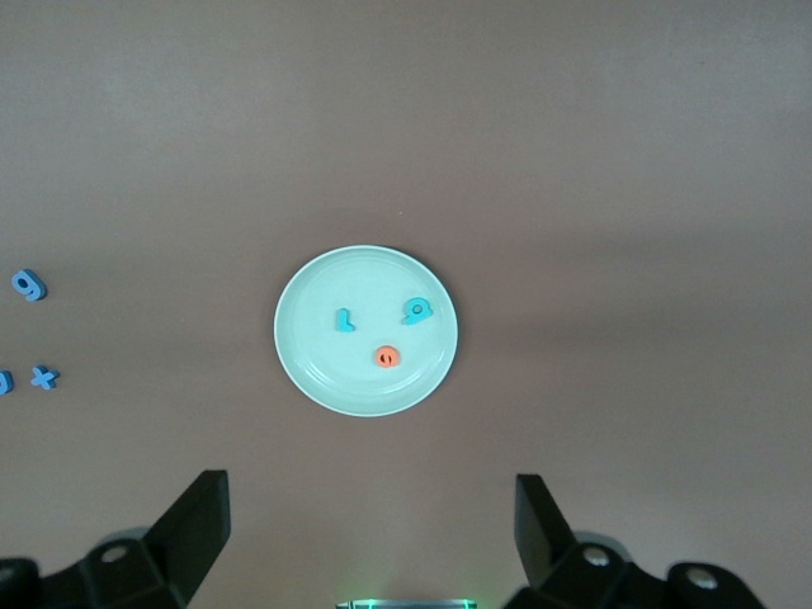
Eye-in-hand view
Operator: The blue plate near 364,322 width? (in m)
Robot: around 0.198 meters
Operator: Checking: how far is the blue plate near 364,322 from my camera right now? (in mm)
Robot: around 550 millimeters
